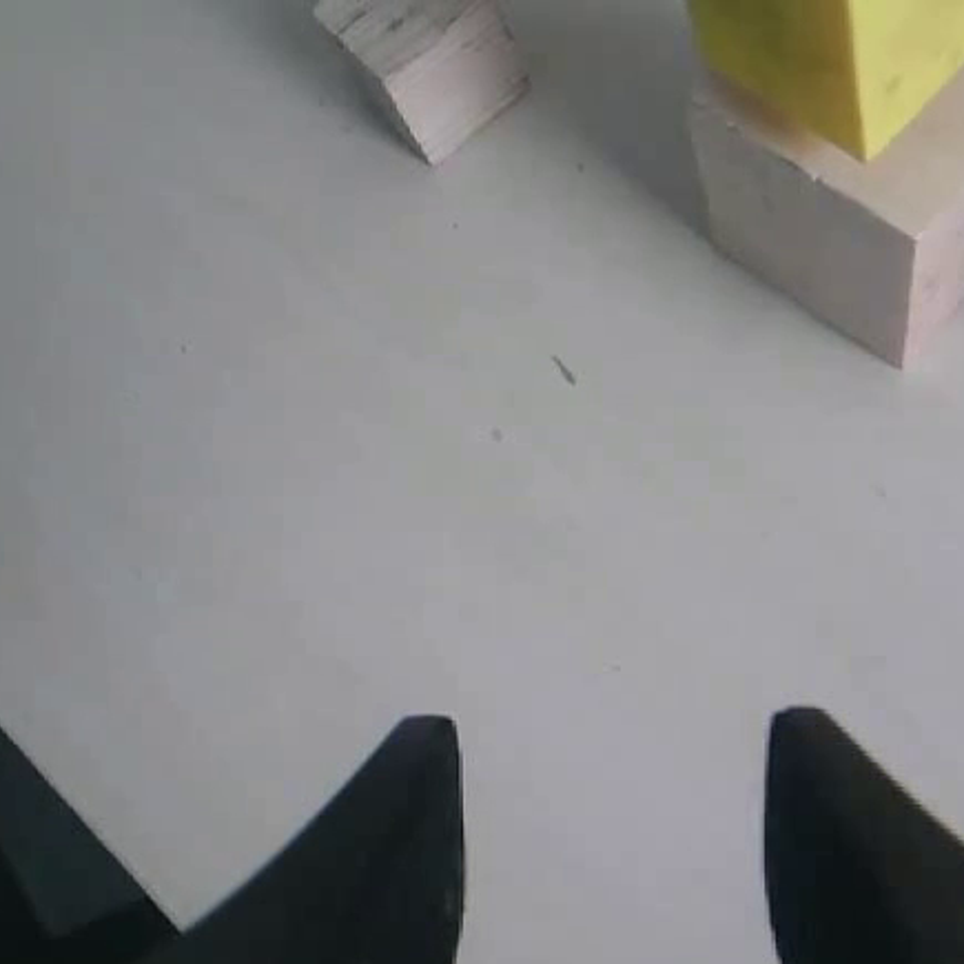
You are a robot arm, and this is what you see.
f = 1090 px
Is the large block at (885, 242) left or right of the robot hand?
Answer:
Right
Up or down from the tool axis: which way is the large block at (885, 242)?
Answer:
Up
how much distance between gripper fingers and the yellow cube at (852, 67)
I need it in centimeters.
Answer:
Roughly 18.9 centimeters
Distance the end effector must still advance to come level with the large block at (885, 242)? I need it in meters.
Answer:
Roughly 0.198 meters
